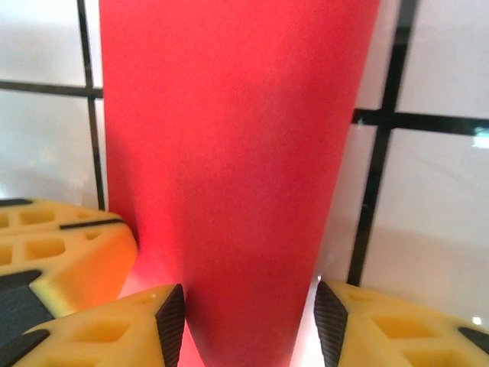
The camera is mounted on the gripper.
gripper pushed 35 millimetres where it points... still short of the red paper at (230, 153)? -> no
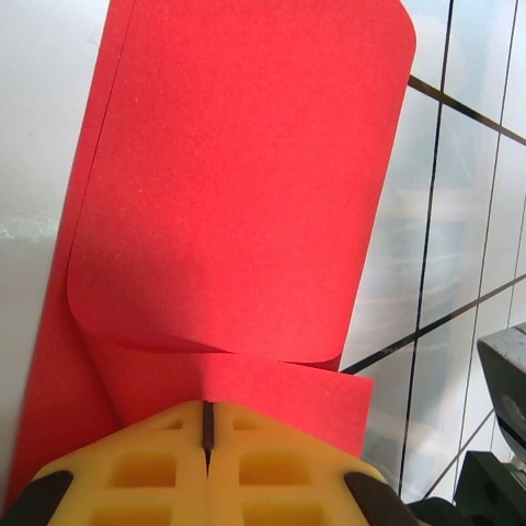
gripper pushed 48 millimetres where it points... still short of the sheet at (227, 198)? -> no
